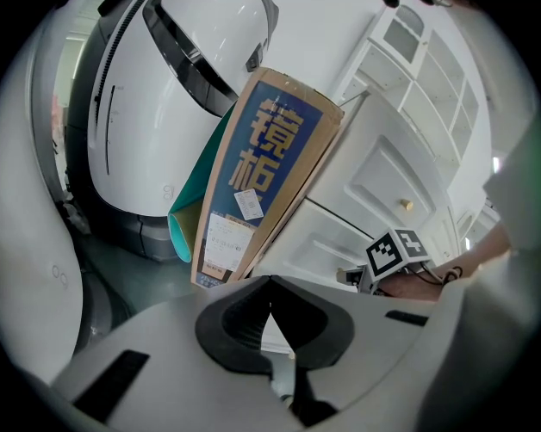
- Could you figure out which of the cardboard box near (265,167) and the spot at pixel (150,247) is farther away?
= spot at pixel (150,247)
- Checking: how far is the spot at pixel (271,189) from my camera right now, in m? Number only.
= 0.224
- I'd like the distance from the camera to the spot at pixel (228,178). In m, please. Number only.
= 0.217
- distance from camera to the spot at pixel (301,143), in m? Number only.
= 0.180
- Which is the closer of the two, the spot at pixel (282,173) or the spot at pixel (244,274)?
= spot at pixel (282,173)
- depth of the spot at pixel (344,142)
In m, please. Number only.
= 0.181
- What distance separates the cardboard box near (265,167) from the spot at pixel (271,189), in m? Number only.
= 0.040
